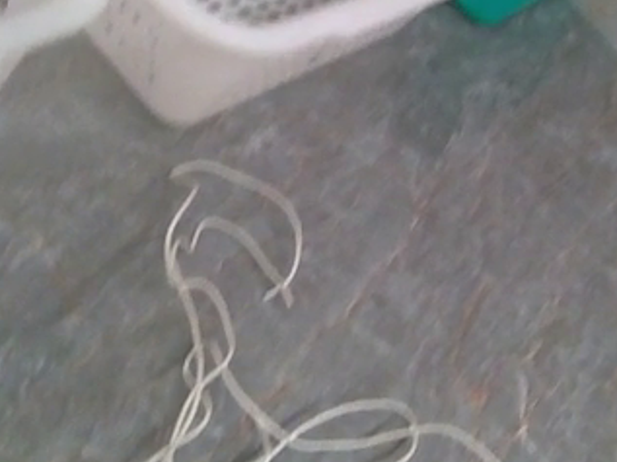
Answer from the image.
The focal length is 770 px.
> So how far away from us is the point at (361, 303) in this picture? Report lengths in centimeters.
36.4
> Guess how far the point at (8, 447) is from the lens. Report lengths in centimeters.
27.4
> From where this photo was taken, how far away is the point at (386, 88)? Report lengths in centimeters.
45.5
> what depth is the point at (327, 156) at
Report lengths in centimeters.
40.6
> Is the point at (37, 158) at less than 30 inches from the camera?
Yep
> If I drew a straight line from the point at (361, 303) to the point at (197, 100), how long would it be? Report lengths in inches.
4.7
